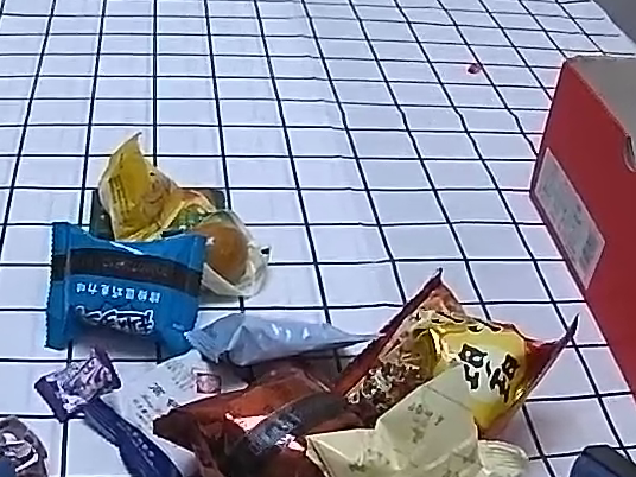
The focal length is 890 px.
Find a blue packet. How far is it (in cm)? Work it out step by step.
Position in the image: (122, 293)
Edges: (49, 285), (199, 297)
Size in the image = √((199 - 49)² + (297 - 285)²) = 150 px
Physical size ≈ 8.0 cm
Distance = focal length · physical size / size in the image = 890 · 8.0 / 150 = 47.5 cm
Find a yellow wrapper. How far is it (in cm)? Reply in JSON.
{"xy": [142, 194], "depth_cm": 50.1}
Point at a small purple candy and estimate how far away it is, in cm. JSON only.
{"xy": [78, 381], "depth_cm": 42.6}
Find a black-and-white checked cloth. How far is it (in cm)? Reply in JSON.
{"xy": [258, 70], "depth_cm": 71.2}
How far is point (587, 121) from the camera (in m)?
0.519
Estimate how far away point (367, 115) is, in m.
0.674
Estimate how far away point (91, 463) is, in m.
0.400
